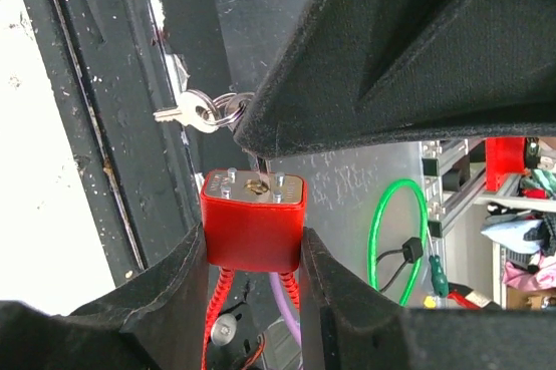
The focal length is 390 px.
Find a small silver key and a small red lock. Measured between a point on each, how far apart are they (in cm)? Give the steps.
Small silver key: pixel (196, 110), depth ≈ 11.6 cm
Small red lock: pixel (252, 209), depth ≈ 11.9 cm
Offset across the image ≈ 3.4 cm
Depth offset = 11.9 − 11.6 = 0.3 cm
Distance = √(offset across the image² + depth offset²) = √(3.4² + 0.3²) = 3.4 cm
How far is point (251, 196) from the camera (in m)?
0.121
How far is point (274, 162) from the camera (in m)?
0.403
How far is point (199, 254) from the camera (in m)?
0.115
